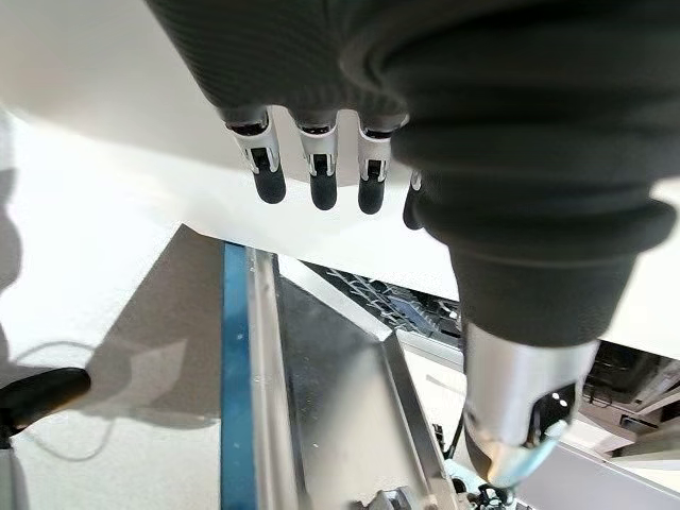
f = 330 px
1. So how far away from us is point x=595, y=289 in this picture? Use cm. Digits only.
6.1
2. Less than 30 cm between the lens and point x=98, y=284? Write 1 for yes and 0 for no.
0
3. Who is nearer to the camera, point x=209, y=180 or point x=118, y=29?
point x=118, y=29
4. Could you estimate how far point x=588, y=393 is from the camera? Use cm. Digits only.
56.3
